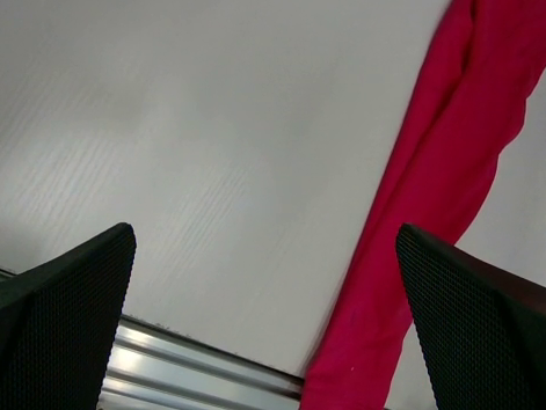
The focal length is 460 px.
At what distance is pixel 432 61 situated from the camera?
1.495ft

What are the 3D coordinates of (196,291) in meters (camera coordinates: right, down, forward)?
(-0.071, 0.080, 0.427)

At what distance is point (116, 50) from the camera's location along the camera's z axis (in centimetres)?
33.5

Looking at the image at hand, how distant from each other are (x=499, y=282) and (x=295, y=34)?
1.125 feet

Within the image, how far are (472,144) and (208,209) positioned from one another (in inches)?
12.16

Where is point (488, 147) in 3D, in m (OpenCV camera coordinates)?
(0.252, -0.067, 0.525)

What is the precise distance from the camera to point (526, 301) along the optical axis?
8.5 cm

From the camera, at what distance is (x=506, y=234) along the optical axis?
24.17 inches

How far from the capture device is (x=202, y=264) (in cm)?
42.2

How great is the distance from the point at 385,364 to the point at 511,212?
0.26 meters

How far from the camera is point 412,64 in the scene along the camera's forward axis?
460 mm

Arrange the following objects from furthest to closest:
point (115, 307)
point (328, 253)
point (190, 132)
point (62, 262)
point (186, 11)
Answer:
1. point (328, 253)
2. point (190, 132)
3. point (186, 11)
4. point (115, 307)
5. point (62, 262)

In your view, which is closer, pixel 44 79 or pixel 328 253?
pixel 44 79

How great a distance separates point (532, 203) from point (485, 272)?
60.4 cm

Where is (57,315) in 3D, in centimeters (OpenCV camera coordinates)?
(-4.5, 2.3, 9.6)

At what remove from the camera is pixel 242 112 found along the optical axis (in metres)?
0.40

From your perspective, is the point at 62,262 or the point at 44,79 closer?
the point at 62,262

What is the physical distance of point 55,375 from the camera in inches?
3.78

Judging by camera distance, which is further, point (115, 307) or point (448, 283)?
point (115, 307)

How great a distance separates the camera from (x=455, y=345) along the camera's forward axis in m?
0.11

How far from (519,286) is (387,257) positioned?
1.377 ft

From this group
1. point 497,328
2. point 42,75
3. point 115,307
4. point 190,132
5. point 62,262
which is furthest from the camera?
point 190,132

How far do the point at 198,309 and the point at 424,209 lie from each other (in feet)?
0.88
